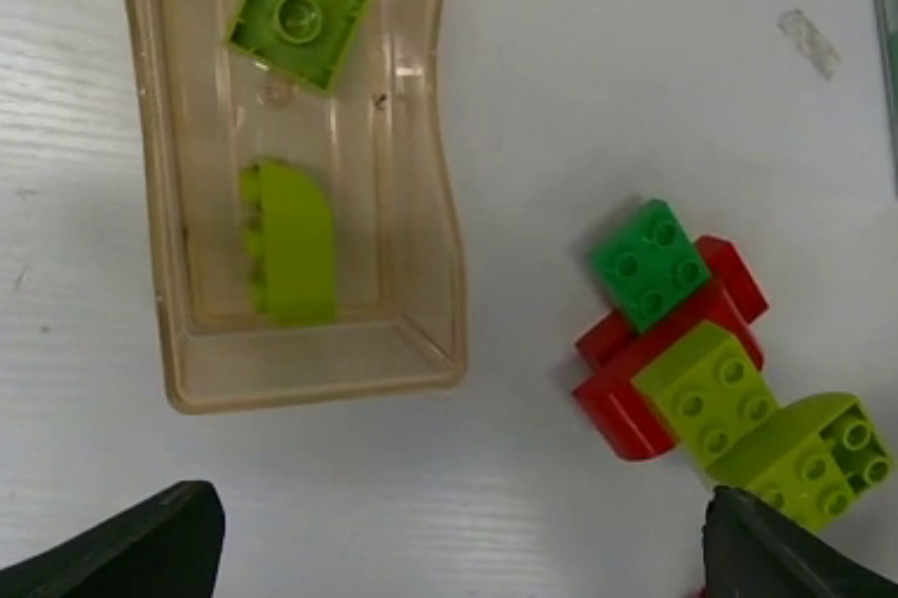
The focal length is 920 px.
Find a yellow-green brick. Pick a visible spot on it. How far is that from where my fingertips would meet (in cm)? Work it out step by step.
Where the fingertips would meet: at (443, 508), depth ≈ 14.9 cm
Yellow-green brick: at (706, 390), depth ≈ 28.1 cm
Forward = object depth - fingertip depth = 28.1 - 14.9 = 13.2 cm
Right of the fingertips ≈ 7.5 cm
Down from the fingertips ≈ -2.1 cm
Distance = sqrt(forward^2 + right^2 + down^2) = sqrt(13.2^2 + 7.5^2 + (-2.1)^2) = 15.3 cm
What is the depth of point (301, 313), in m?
0.27
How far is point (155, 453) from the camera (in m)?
0.30
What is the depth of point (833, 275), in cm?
36.2
